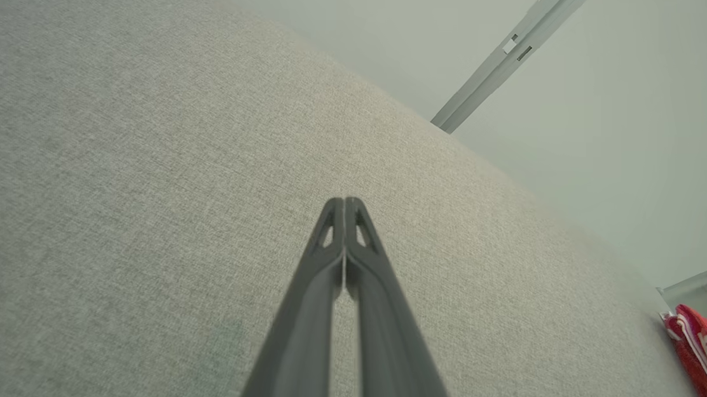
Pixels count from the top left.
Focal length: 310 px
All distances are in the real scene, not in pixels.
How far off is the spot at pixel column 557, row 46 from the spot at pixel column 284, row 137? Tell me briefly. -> I get 690 mm.
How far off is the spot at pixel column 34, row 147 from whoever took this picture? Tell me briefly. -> 142 mm.
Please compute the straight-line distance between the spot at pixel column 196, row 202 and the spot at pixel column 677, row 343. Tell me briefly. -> Approximately 623 mm.
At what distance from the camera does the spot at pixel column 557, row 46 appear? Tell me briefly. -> Roughly 652 mm.
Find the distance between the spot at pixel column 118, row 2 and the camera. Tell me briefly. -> Close to 241 mm.
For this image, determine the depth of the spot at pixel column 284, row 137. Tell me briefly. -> It's 240 mm away.
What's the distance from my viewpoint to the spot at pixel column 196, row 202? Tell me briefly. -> 171 mm or so.
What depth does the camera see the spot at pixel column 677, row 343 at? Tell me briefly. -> Its depth is about 425 mm.
